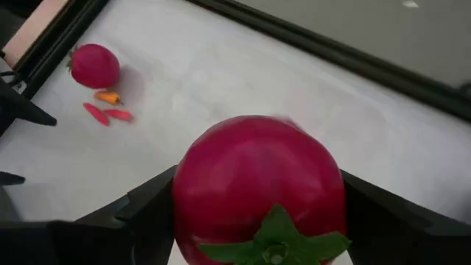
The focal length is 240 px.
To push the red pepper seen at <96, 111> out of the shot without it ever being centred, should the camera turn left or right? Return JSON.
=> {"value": "right"}
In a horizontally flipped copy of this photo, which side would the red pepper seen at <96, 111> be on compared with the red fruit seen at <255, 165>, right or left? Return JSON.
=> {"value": "right"}
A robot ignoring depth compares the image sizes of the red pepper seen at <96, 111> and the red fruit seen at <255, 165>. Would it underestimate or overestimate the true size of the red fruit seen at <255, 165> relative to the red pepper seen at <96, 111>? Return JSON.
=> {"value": "overestimate"}
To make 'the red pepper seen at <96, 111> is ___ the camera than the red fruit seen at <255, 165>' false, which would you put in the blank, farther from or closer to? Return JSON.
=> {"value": "closer to"}
